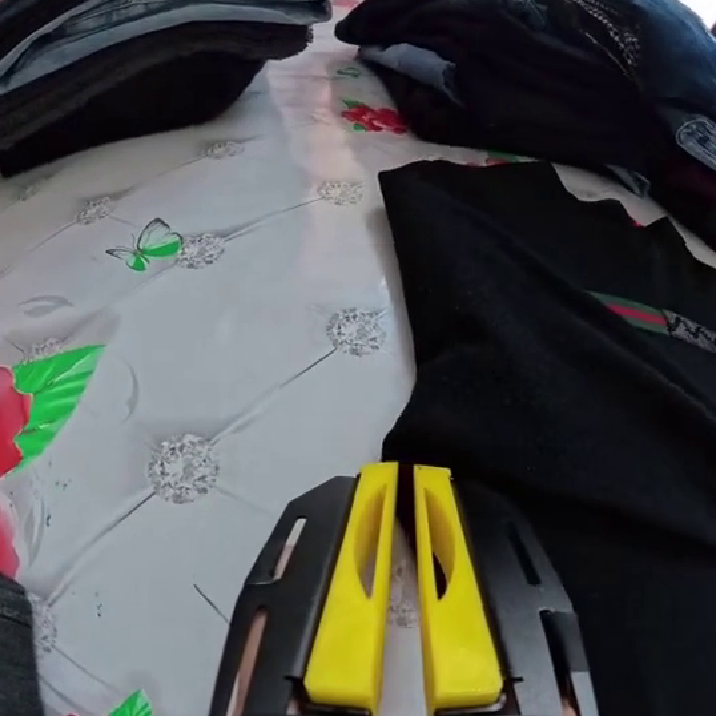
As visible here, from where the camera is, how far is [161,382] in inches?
7.54

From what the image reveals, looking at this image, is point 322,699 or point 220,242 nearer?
point 322,699

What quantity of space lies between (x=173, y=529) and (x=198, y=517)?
0.01 metres

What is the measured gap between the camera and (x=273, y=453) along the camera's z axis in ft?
0.59

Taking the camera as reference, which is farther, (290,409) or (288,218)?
(288,218)

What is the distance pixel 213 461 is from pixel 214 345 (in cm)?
6.7

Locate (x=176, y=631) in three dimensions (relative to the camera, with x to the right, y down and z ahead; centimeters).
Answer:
(-8.9, 11.4, 12.8)

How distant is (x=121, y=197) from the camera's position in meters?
0.27

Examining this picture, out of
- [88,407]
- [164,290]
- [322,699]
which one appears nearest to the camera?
[322,699]

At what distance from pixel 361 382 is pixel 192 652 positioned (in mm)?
161

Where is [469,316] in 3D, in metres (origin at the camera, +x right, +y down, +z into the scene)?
(0.064, -0.026, 0.215)

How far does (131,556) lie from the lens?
0.469 feet

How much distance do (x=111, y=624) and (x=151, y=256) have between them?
0.723ft

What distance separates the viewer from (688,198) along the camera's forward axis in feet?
1.39

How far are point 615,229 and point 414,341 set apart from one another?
30.8 cm

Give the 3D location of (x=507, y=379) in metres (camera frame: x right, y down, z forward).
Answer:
(0.085, 0.010, 0.203)

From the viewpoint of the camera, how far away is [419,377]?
8.02 inches

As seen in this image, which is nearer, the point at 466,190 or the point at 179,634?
the point at 179,634

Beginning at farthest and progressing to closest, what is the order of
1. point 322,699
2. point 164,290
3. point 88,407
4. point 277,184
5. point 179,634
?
point 277,184 → point 164,290 → point 88,407 → point 179,634 → point 322,699

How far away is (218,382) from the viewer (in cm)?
19.6

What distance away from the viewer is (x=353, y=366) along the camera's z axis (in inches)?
8.36

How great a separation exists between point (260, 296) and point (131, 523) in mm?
145

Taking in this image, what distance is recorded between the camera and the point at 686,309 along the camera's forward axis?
311 mm
